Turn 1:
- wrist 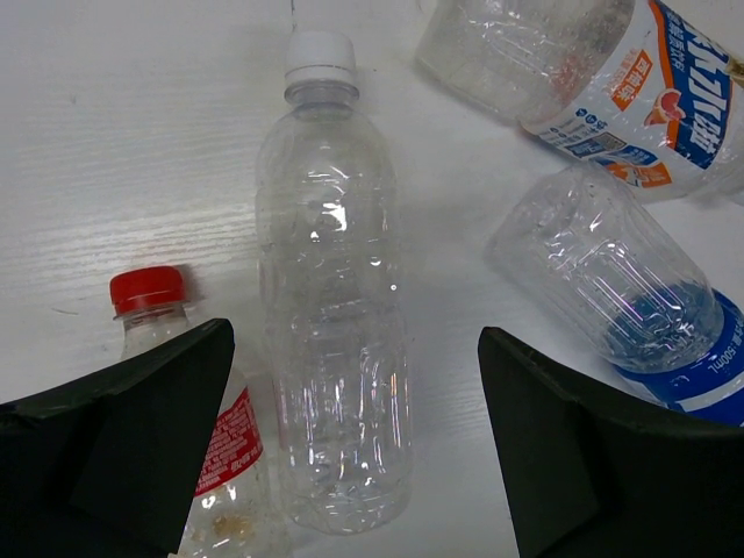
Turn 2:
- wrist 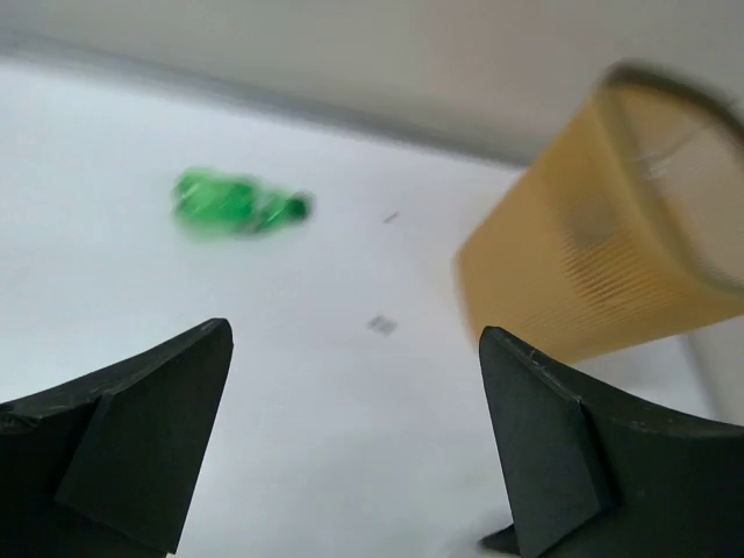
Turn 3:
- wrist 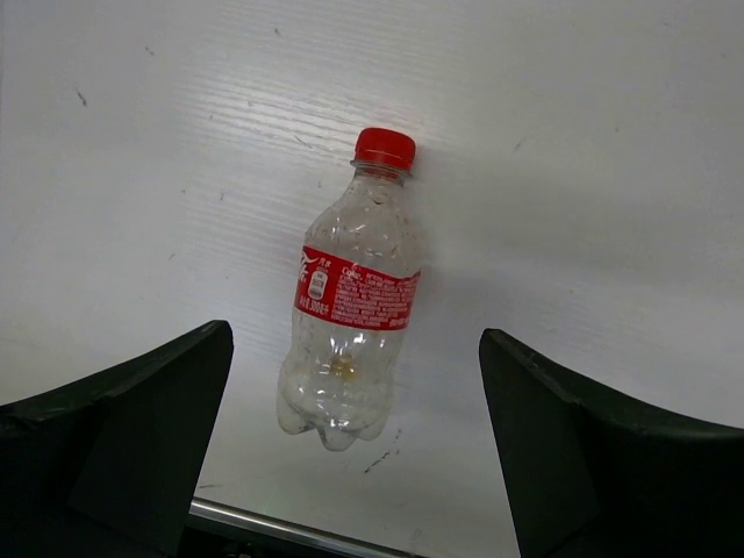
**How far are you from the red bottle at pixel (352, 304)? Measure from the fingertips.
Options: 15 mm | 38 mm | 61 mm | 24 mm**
61 mm

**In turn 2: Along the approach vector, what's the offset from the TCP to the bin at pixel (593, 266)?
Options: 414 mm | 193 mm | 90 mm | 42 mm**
193 mm

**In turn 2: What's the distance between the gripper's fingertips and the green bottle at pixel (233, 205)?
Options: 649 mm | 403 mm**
403 mm

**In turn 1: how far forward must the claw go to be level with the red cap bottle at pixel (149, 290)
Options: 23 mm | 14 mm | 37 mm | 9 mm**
37 mm

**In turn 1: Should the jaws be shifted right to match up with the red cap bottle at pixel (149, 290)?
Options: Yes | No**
No

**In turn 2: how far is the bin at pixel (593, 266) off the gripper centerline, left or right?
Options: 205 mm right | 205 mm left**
205 mm right

